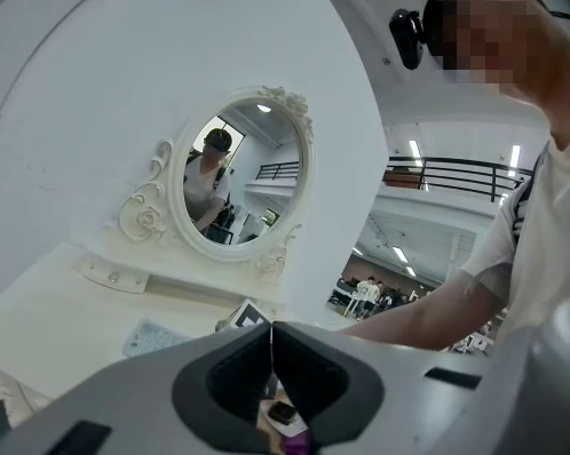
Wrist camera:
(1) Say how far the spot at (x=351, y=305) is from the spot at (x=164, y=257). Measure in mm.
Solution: 5736mm
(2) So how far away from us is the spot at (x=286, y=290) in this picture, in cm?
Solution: 84.4cm
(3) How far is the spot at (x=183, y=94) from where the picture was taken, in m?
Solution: 0.412m
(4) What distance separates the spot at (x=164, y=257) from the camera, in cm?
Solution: 47.4cm
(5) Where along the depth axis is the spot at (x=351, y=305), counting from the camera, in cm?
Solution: 503.9cm
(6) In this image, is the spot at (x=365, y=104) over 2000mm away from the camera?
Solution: No
